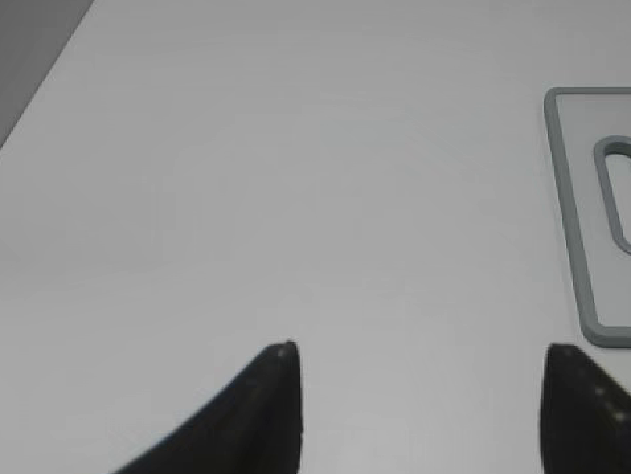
How much approach distance remains between the fingertips and the board at [584, 307] in millimeters? 250 mm
Quick one: lateral offset from the jaws to the board at [584, 307] in millimeters? 103 mm to the right
